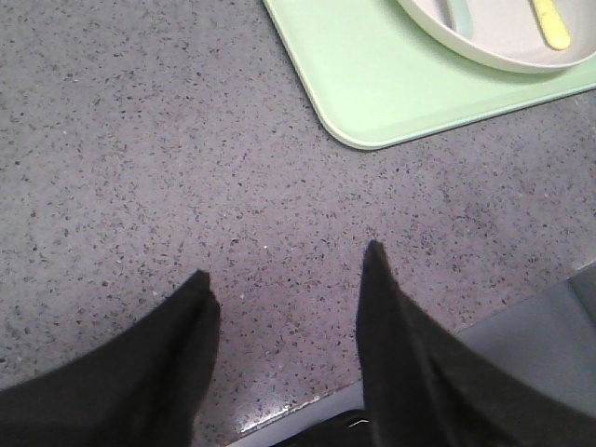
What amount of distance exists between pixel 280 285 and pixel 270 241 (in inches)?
1.07

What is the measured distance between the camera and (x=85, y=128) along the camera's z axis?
277 millimetres

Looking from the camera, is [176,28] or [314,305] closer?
[314,305]

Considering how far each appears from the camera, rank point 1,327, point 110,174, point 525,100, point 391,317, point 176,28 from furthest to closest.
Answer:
point 525,100, point 176,28, point 110,174, point 1,327, point 391,317

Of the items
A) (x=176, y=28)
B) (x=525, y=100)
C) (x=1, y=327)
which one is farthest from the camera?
(x=525, y=100)

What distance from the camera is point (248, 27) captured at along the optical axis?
0.337 metres

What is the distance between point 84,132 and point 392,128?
0.202 metres

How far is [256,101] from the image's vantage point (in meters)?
0.313

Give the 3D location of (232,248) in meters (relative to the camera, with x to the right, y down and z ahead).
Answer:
(-0.039, 0.027, 0.268)

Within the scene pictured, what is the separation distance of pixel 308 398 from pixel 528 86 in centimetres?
30.1

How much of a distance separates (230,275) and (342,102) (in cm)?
14.8

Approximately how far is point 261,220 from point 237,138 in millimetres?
59

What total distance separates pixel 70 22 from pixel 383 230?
0.247m

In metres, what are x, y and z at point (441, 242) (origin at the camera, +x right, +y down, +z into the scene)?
(0.094, 0.026, 0.302)

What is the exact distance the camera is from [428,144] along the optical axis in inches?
13.08

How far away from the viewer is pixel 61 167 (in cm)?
26.4

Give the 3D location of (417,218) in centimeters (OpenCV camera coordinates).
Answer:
(7.9, 1.0, 30.5)

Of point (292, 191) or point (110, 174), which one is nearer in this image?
point (110, 174)

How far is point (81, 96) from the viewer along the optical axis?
285mm

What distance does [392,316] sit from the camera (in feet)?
0.333

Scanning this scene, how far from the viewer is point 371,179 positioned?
0.309m

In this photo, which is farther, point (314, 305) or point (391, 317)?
point (314, 305)

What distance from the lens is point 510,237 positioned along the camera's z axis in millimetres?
316
